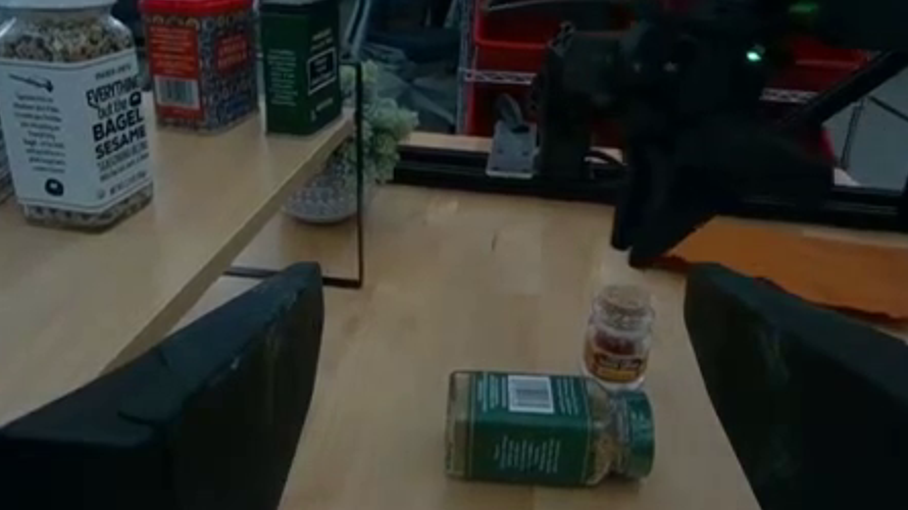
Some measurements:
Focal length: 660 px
After a 30cm push forward along its pointing axis, is the end effector still shy of the barcode label seen at (527, 386)?

Nope

Work out how far the green-lidded jar seen at (545, 429) is from the camera's viewpoint. (Unit: cm) Digits only.

33.3

What side-to-side motion aligns the claw with the green-lidded jar seen at (545, 429)? (Unit: cm)

right 3.9

Could you tell me the side and height adjustment to line the gripper up with the barcode label seen at (527, 386)? (Unit: cm)

right 3.2, down 17.2

